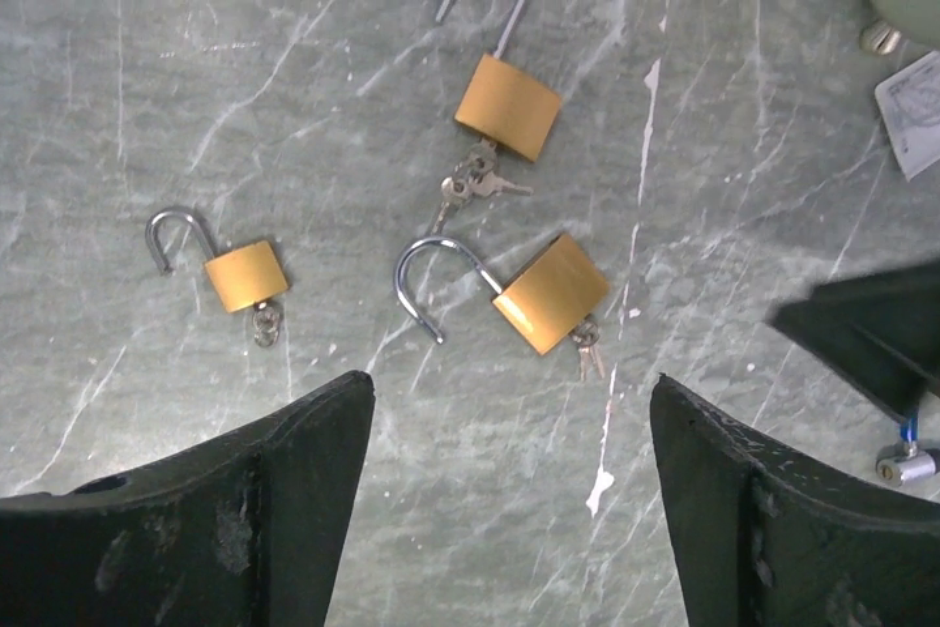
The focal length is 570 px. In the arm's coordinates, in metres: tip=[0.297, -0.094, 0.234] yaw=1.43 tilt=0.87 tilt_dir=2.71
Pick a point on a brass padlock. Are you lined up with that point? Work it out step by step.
Brass padlock: at (509, 105)
Going straight down, the gripper lands at: (412, 322)
Gap right in the image ~ 0.057 m
Gap up in the image ~ 0.134 m
Image right, in the arm's axes = (cos(yaw), sin(yaw)) = (cos(1.43), sin(1.43)) = (0.140, 0.990)
Image up, in the arm's axes = (-sin(yaw), cos(yaw)) = (-0.990, 0.140)
Move = gap right * image right + gap up * image up = 0.057 * (0.140, 0.990) + 0.134 * (-0.990, 0.140) = (-0.125, 0.075) m
Goal = tip + move = (0.297, -0.094) + (-0.125, 0.075) = (0.172, -0.019) m
Length of the move = sqrt((-0.125)**2 + 0.075**2) = 0.146 m
Lined up (within 0.02 m)? 0.146 >= 0.02, so no
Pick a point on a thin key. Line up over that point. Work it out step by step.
Thin key: at (491, 183)
Going straight down, the gripper lands at: (412, 322)
Gap right in the image ~ 0.050 m
Gap up in the image ~ 0.089 m
Image right, in the arm's axes = (cos(yaw), sin(yaw)) = (cos(1.43), sin(1.43)) = (0.140, 0.990)
Image up, in the arm's axes = (-sin(yaw), cos(yaw)) = (-0.990, 0.140)
Move = gap right * image right + gap up * image up = 0.050 * (0.140, 0.990) + 0.089 * (-0.990, 0.140) = (-0.081, 0.062) m
Goal = tip + move = (0.297, -0.094) + (-0.081, 0.062) = (0.216, -0.032) m
Length of the move = sqrt((-0.081)**2 + 0.062**2) = 0.102 m
Lined up before the move (within 0.02 m)? 0.102 >= 0.02, so no
